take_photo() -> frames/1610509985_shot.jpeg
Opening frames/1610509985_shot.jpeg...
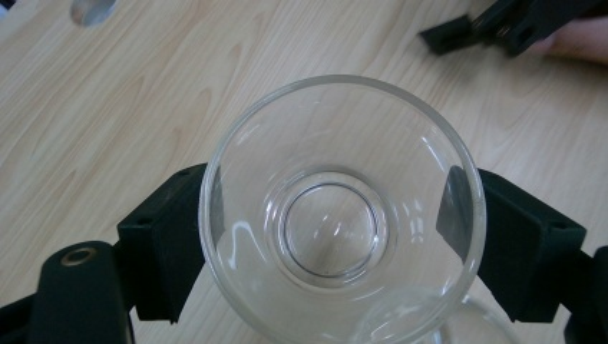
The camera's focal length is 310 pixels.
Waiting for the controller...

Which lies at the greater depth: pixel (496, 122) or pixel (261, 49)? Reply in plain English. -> It would be pixel (261, 49).
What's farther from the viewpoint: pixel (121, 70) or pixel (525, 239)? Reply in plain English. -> I think pixel (121, 70).
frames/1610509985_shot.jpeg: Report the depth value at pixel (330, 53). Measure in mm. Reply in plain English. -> The camera is 261 mm from pixel (330, 53).
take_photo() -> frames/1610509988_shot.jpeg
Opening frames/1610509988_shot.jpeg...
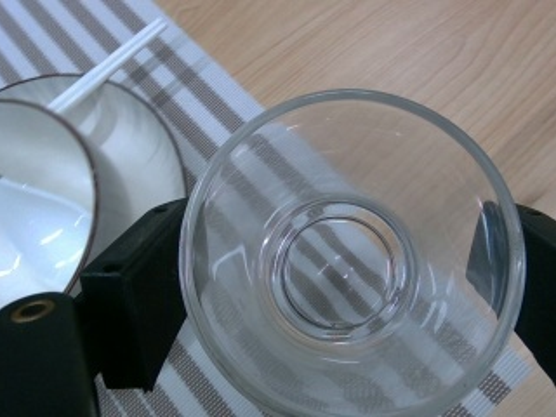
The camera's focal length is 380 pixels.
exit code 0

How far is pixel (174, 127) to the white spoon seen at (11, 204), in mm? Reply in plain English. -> They're about 98 mm apart.
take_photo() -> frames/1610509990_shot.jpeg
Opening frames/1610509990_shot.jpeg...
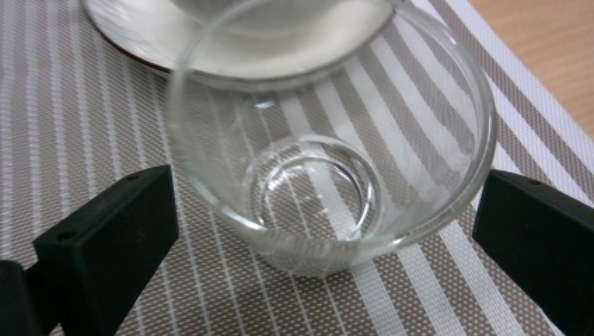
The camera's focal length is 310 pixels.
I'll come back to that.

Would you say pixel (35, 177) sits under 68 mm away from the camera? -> no
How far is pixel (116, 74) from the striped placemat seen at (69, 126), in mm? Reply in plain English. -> Approximately 40 mm.
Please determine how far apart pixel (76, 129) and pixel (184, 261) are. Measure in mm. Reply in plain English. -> It's about 96 mm.
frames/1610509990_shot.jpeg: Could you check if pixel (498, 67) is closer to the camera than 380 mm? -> yes
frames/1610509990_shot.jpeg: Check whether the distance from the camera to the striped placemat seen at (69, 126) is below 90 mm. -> no
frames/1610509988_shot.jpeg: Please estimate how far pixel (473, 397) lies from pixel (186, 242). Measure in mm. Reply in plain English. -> Around 172 mm, point to point.
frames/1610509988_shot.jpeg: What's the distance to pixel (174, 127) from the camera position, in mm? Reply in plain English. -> 249 mm.
